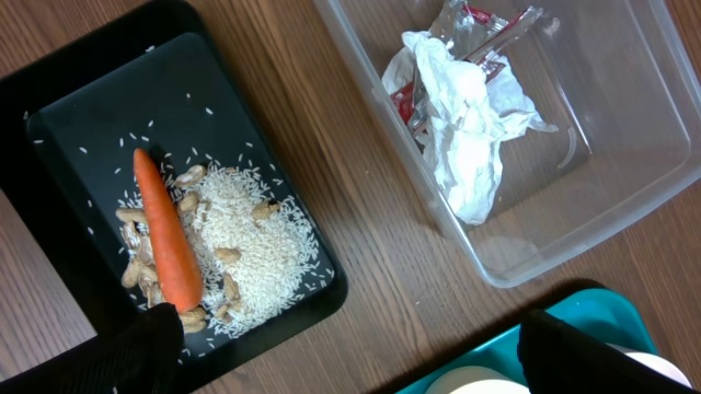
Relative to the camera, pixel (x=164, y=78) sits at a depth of twenty-nine centimetres.
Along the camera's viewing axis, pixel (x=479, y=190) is thirty centimetres out.
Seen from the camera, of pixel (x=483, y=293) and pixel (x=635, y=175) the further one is pixel (x=483, y=293).
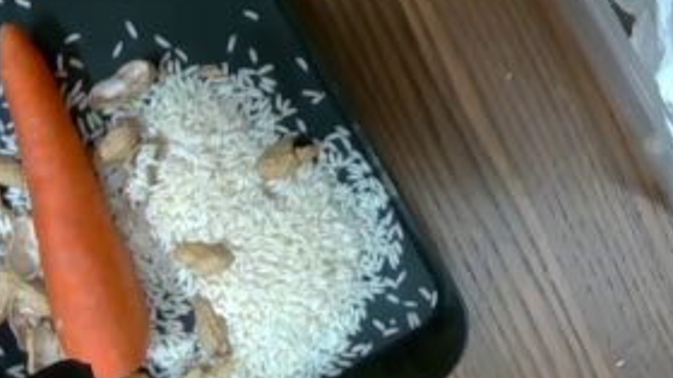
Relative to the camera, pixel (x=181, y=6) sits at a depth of thirty-one centimetres.
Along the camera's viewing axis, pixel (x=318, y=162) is thirty-one centimetres out.
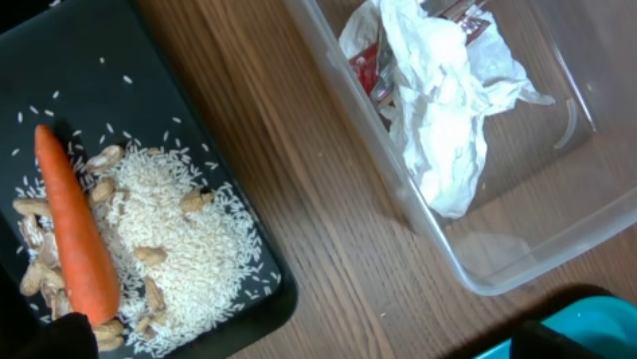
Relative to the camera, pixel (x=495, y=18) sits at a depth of thirty-two centimetres.
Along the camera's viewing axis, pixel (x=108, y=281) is twenty-eight centimetres out.
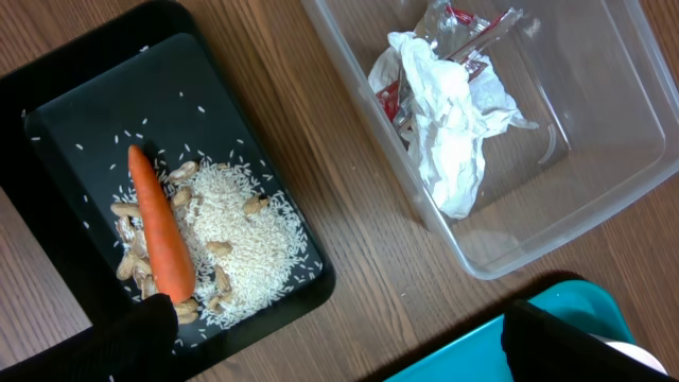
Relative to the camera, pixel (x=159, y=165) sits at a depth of thirty centimetres.
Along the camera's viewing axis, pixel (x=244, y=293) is thirty-one centimetres out.
